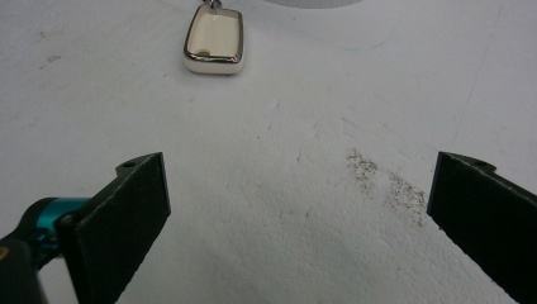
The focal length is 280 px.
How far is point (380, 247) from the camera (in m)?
0.133
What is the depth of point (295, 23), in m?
0.227
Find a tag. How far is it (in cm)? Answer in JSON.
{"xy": [215, 37], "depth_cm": 19.5}
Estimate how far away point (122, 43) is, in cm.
20.4
